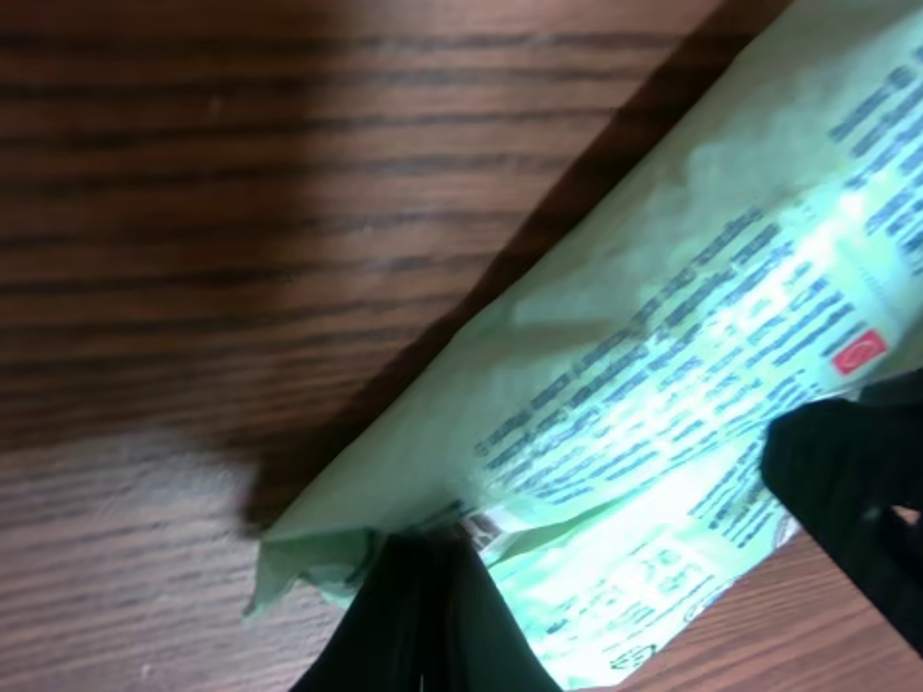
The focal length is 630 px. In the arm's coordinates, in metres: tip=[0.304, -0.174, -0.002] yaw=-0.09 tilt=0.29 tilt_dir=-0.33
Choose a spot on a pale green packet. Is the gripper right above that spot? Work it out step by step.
Pale green packet: at (812, 239)
Going straight down, the gripper lands at: (404, 521)
Offset right in the image ≈ 0.035 m
Offset up in the image ≈ 0.055 m
Image right, in the arm's axes = (cos(yaw), sin(yaw)) = (cos(-0.09), sin(-0.09)) = (0.996, -0.090)
Image up, in the arm's axes = (-sin(yaw), cos(yaw)) = (0.090, 0.996)
Move = offset right × image right + offset up × image up = 0.035 × (0.996, -0.090) + 0.055 × (0.090, 0.996) = (0.040, 0.052) m
Target = tip + move = (0.304, -0.174) + (0.040, 0.052) = (0.344, -0.122) m
Distance to move = √(0.040² + 0.052²) = 0.066 m
Lined up (within 0.02 m)? 0.066 ≥ 0.02, so no
